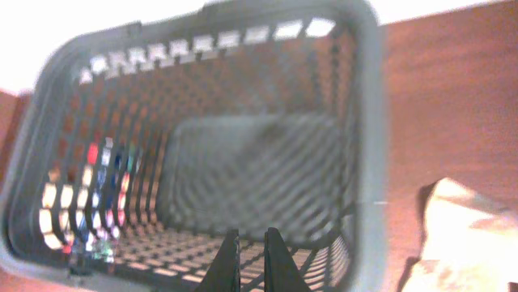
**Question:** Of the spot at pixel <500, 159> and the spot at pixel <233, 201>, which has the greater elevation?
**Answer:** the spot at pixel <233, 201>

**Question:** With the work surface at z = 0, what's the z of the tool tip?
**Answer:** 0.378 m

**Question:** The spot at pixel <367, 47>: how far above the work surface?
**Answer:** 0.278 m

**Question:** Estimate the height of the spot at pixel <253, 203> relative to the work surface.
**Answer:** 0.043 m

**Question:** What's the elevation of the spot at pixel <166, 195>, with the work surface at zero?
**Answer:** 0.059 m

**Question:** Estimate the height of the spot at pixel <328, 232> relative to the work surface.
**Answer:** 0.036 m

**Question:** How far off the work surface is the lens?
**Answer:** 0.472 m

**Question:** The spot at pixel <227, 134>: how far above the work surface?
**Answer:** 0.061 m

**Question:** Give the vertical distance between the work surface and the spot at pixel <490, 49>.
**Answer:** 0.000 m

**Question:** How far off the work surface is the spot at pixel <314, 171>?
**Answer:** 0.043 m

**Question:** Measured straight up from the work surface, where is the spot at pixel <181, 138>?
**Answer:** 0.065 m

